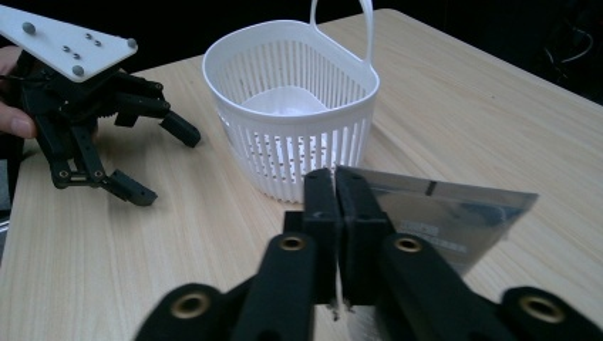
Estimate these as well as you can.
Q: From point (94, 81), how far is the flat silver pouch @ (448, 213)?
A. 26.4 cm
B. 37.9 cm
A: A. 26.4 cm
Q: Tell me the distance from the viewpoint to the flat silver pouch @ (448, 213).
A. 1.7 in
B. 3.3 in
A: B. 3.3 in
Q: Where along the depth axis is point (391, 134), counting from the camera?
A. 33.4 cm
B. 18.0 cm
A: A. 33.4 cm
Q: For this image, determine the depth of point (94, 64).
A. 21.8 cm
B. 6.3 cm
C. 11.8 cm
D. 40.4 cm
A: A. 21.8 cm
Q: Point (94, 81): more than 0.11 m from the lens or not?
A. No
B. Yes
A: B. Yes
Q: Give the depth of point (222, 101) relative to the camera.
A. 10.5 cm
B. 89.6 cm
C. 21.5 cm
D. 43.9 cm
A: C. 21.5 cm
